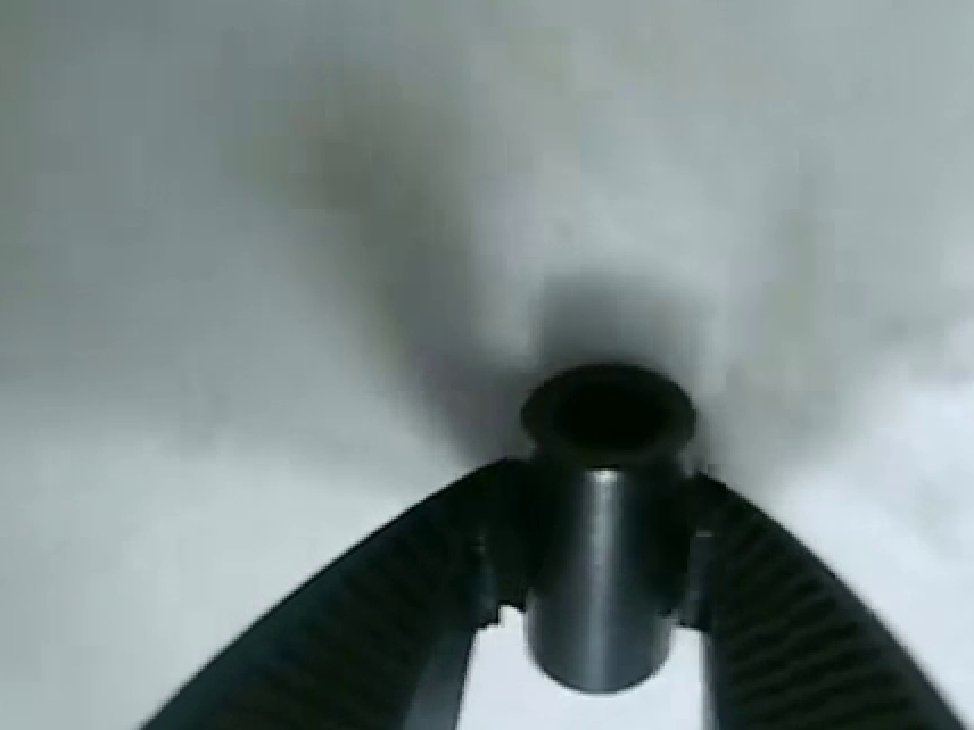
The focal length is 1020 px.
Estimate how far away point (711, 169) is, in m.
0.11
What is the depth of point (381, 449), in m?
0.14
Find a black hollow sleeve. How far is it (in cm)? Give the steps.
Location: (599, 594)
Edge pixels: (608, 365), (615, 692)
Apparent span = sqrt((615 - 608)^2 + (692 - 365)^2) = 327 px
Actual span: about 4.1 cm
Distance = focal length * actual span / apparent span = 1020 * 4.1 / 327 = 12.8 cm
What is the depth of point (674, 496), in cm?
11.7
